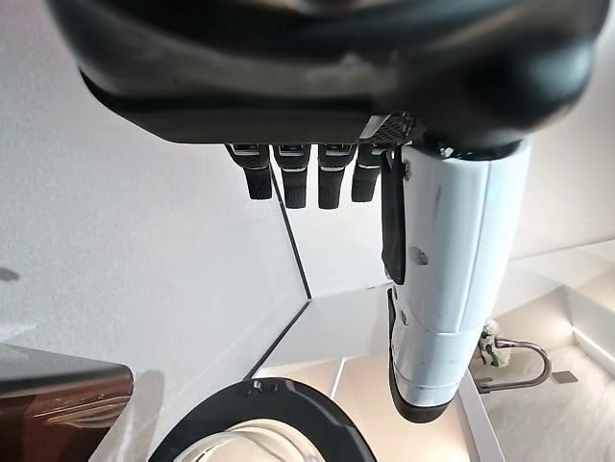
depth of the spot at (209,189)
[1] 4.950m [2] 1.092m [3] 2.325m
[2]
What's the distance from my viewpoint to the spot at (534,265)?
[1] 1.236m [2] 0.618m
[1]
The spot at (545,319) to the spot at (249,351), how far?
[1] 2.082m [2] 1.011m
[2]
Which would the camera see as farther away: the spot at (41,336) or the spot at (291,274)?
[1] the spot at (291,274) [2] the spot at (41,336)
[1]
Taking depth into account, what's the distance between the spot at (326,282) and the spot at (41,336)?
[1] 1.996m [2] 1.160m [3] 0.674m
[2]
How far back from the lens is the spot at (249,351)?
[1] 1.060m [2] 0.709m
[1]
